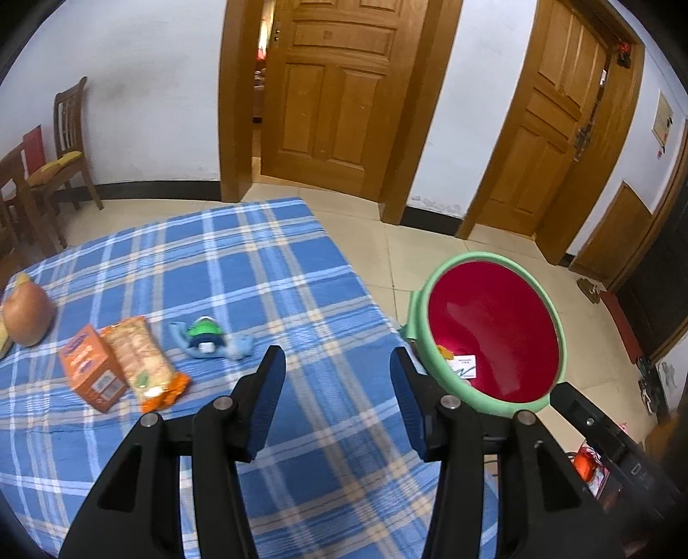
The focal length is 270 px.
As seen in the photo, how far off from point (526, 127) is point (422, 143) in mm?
791

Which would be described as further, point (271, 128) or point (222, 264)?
point (271, 128)

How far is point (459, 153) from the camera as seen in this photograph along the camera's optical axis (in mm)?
1078

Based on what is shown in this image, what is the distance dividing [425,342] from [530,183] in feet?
5.88

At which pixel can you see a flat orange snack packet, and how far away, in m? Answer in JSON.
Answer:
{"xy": [144, 363], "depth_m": 0.157}

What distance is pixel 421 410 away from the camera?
0.08m

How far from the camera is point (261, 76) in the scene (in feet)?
3.81

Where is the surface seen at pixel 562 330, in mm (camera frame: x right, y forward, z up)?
(331, 287, -70)

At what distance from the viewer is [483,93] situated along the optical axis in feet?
2.71

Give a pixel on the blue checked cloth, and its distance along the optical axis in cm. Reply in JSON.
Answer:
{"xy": [215, 267], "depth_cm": 26.6}

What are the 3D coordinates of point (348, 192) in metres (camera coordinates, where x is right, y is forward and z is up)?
(0.048, 1.539, 0.554)

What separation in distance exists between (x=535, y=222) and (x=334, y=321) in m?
2.10

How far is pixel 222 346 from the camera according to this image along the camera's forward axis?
0.19 meters

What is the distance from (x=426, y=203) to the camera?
4.284 feet

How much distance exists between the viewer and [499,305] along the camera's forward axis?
1.329 feet

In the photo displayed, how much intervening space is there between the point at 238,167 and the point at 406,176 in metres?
0.87

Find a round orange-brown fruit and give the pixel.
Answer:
[26,314]

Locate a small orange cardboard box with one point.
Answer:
[93,374]

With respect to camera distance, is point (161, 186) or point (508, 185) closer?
point (161, 186)

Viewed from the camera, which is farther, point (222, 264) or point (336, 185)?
point (336, 185)

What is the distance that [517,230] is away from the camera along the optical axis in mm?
1658
